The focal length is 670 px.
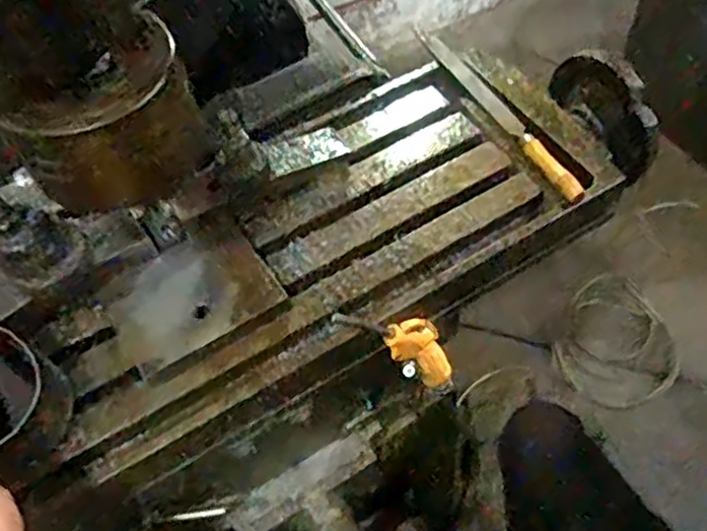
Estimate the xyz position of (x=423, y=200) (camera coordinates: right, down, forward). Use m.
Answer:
(0.065, -0.058, 0.630)

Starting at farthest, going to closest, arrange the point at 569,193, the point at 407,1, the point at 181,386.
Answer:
the point at 407,1, the point at 569,193, the point at 181,386

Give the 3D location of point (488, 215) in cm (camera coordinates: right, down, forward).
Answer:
(12.2, -4.4, 61.0)

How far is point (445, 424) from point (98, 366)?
15.01 inches

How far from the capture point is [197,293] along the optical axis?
0.564 m

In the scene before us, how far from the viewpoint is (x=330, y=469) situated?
670 mm

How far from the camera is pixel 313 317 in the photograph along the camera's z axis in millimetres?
568

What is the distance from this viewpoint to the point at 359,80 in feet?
2.352

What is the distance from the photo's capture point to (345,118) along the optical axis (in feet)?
2.291

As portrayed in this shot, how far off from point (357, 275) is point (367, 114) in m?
0.200

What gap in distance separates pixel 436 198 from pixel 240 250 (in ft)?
0.606

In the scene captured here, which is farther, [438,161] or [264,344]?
[438,161]

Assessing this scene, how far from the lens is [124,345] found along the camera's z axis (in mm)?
550

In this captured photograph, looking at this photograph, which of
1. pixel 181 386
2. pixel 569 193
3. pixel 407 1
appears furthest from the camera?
pixel 407 1

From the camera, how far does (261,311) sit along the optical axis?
554 mm

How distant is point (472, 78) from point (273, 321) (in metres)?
0.340

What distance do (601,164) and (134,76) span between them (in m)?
0.416

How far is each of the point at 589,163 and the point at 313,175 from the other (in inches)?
10.37

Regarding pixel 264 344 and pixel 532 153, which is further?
pixel 532 153

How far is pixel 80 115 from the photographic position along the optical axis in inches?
17.99

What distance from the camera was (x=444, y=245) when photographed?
0.598 meters

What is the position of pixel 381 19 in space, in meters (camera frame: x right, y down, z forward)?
(0.090, -0.719, 2.099)

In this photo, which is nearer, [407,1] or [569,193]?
[569,193]
